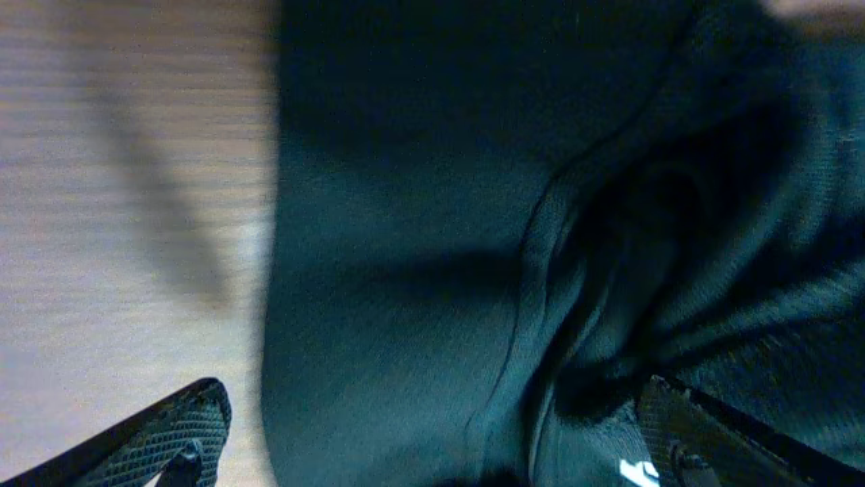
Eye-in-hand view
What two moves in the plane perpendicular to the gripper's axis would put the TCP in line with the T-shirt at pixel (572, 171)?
32 mm to the right / 43 mm up
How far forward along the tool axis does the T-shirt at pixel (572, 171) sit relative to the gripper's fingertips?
28 mm
